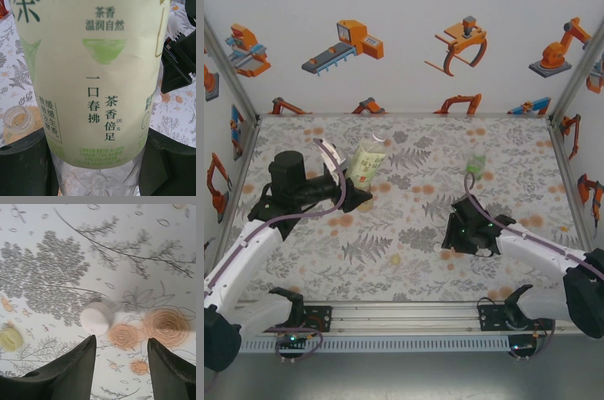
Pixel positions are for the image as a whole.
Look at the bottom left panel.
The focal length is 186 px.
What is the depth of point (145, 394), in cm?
20.7
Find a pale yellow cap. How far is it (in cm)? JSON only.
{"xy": [9, 340], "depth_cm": 23.9}
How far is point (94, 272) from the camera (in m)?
0.156
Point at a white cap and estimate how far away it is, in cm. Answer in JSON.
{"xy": [95, 318], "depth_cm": 16.4}
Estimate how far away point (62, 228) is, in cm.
14.7
